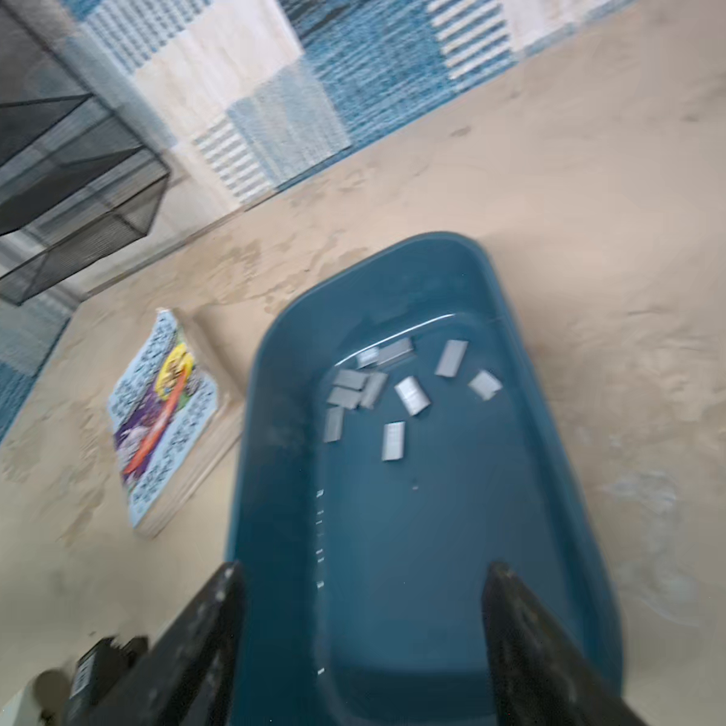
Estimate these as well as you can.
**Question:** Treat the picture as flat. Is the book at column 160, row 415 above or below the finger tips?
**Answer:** above

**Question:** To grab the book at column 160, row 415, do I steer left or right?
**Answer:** left

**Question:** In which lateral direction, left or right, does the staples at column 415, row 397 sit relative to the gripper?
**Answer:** right

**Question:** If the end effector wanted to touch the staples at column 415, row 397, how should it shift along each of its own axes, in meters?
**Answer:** right 0.04m, then down 0.06m, then forward 0.17m

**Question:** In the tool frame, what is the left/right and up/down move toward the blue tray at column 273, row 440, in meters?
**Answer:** left 0.05m, then down 0.08m

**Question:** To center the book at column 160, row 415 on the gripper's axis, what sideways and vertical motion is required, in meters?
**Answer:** left 0.19m, then down 0.13m

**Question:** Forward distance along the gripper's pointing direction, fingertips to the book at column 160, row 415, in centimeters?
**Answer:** 26cm

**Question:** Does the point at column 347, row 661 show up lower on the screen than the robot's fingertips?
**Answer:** yes

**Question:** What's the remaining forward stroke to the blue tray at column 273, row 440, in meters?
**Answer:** 0.15m

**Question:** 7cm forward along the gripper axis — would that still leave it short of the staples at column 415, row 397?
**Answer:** yes

